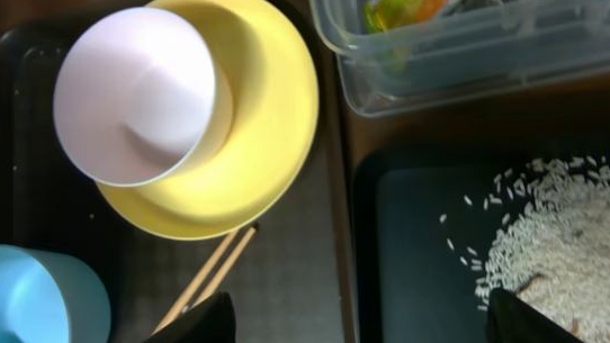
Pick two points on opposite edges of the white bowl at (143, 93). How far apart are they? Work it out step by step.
Physical size ≈ 11.2 cm
Opposite edges: (56, 128), (215, 65)
Size in pixels = √((215 − 56)² + (128 − 65)²) = 171 px
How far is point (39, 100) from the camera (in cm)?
30.5
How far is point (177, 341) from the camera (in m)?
0.07
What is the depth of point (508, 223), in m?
0.24
